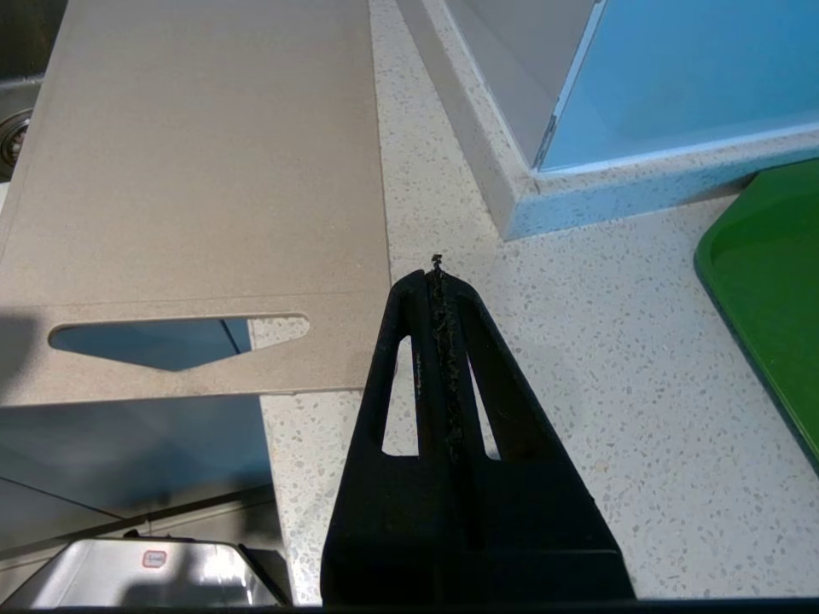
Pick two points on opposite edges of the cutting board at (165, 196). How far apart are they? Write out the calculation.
True span ≈ 25.6 cm
Edge pixels: (3, 205), (382, 186)
Span in pixels = √((382 − 3)² + (205 − 186)²) = 379 px
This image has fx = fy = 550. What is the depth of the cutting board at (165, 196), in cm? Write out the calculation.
Distance = focal length × true span / span in pixels = 550 × 25.6 / 379 = 37.2 cm
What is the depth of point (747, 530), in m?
0.280
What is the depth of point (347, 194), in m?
0.373
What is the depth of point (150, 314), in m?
0.331
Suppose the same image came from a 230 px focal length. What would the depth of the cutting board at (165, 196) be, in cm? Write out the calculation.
Distance = focal length × true span / span in pixels = 230 × 25.6 / 379 = 15.5 cm
